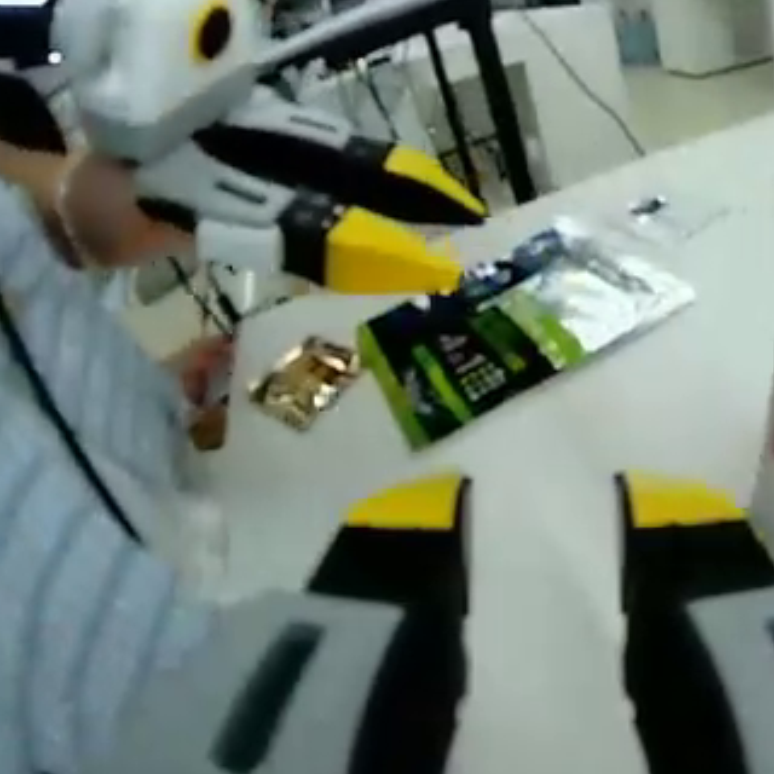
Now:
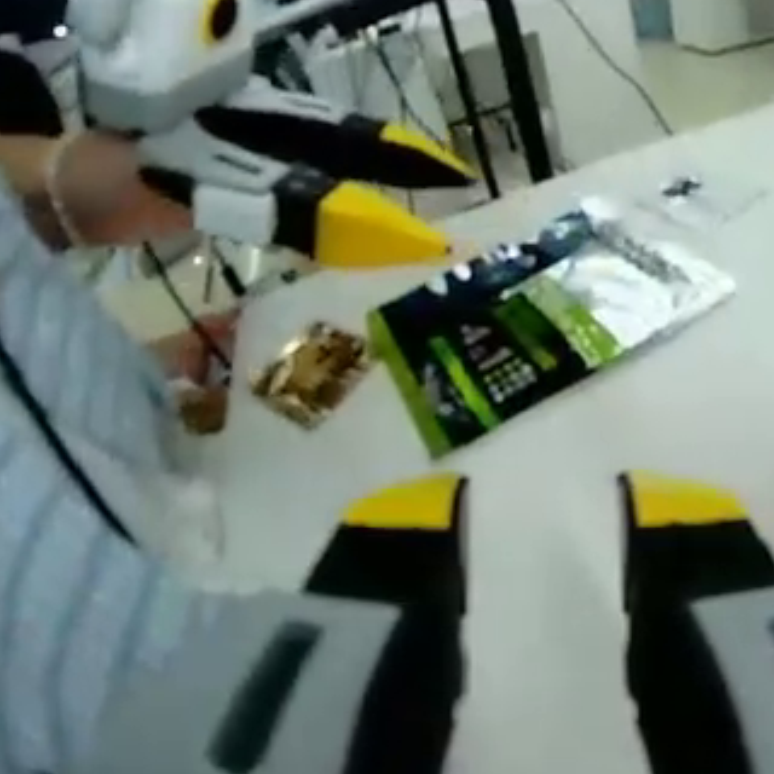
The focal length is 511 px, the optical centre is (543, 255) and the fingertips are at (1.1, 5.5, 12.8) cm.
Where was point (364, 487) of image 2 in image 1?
[366, 488]
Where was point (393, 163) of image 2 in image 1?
[395, 193]
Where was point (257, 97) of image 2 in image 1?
[261, 113]
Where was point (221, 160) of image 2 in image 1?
[223, 189]
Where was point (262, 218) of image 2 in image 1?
[268, 252]
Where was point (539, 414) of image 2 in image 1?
[510, 411]
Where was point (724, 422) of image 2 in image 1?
[680, 416]
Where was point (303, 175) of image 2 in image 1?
[309, 203]
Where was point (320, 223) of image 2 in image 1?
[329, 254]
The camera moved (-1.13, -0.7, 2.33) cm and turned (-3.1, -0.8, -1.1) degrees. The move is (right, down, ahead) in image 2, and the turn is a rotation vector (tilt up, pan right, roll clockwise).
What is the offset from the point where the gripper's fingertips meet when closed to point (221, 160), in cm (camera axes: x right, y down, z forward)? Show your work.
Same point in image 1: (223, 189)
Lens distortion: too large to triangulate
Estimated depth ≈ 16.7 cm
Right of the camera ≈ -12.5 cm
Down from the camera ≈ -3.7 cm
From the fingertips = (right, down, depth) - fingertips = (-12.5, -3.7, 16.7) - (1.1, 5.5, 12.8) = (-13.6, -9.2, 3.9) cm
Is that point where the fingertips would close? no
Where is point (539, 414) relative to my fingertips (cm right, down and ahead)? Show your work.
Same point in image 1: (510, 411)
Lens distortion: small
Corrected for the turn = (510, 411) rotated by (3.1, 0.8, 1.1) degrees = (515, 381)
Disparity in y = 381 - 414 = -33 px
Pixels from centre = 381 - 255 = 126 px
Depth = (focal length * move down - pixels from centre * move ahead) / disparity = (511 * (-0.7) - 126 * 2.33) / (-33) = (-357.7 - 293.58) / (-33) = -651.28 / (-33) = 19.7 cm
Right of the camera ≈ -0.2 cm
Down from the camera ≈ 6.4 cm
From the fingertips = (right, down, depth) - fingertips = (-0.2, 6.4, 19.7) - (1.1, 5.5, 12.8) = (-1.3, 0.9, 6.9) cm
Is that point where the fingertips would close? no
